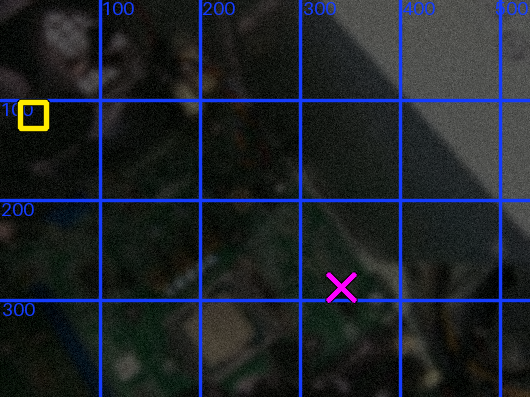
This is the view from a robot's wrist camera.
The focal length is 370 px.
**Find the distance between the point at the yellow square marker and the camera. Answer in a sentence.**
From the viewpoint of this photo, the point at the yellow square marker is 12.3 cm away.

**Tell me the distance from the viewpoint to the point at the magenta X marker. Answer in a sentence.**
The camera is separated from the point at the magenta X marker by 21.3 cm.

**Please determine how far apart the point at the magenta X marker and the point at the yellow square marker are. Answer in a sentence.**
The actual distance between the point at the magenta X marker and the point at the yellow square marker is close to 17.1 cm.

